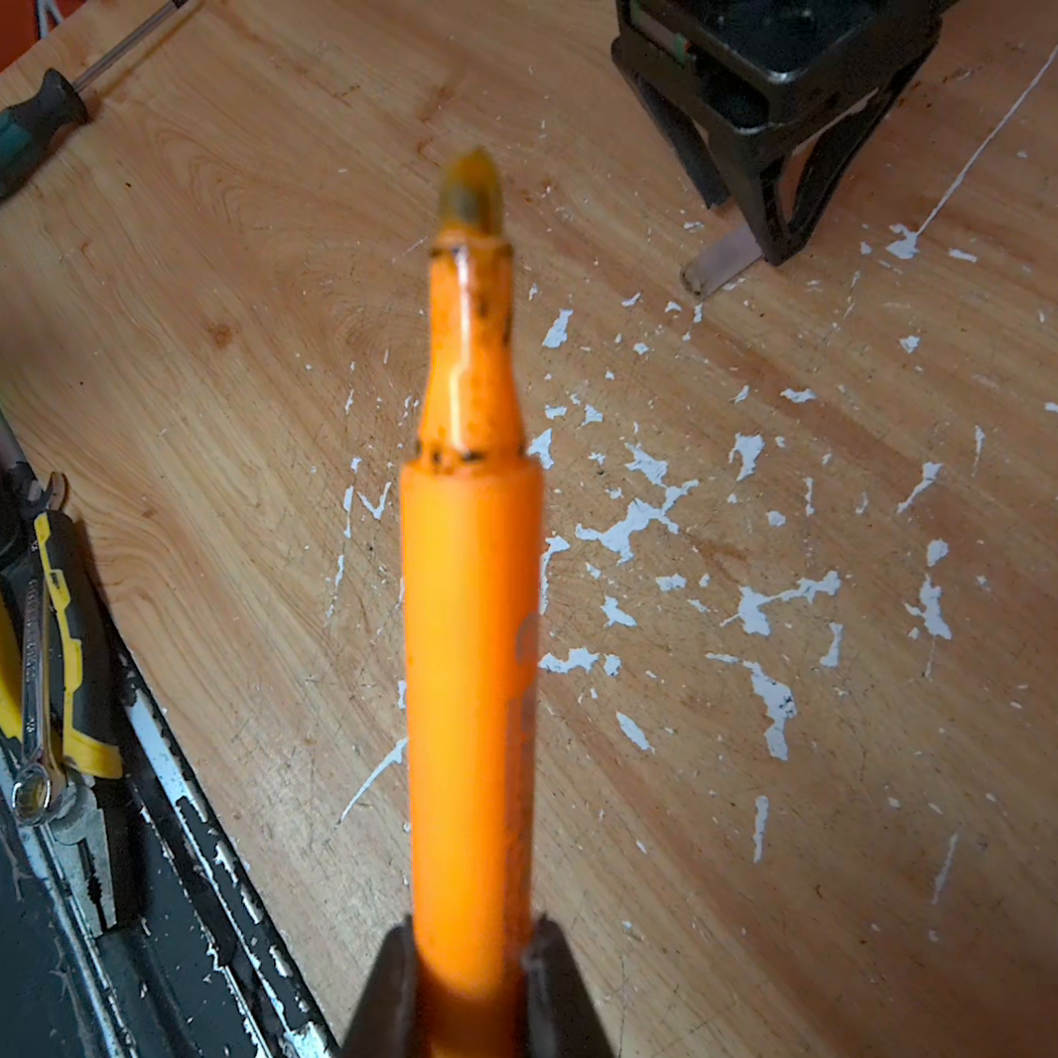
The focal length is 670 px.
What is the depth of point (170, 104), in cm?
42.4
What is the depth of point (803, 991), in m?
0.196
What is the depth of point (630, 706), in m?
0.235
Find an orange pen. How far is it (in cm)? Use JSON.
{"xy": [470, 481], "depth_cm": 6.0}
